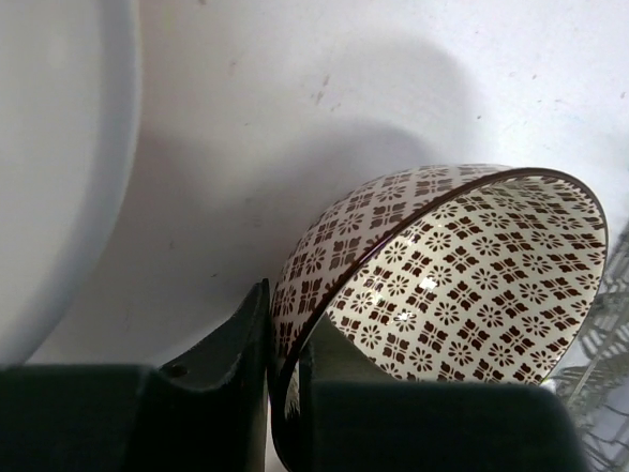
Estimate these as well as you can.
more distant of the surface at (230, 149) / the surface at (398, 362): The surface at (398, 362).
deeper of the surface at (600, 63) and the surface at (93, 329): The surface at (600, 63).
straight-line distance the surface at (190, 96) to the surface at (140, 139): 1.7 cm.
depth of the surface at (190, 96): 10.9 cm.
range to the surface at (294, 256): 12.6 cm.
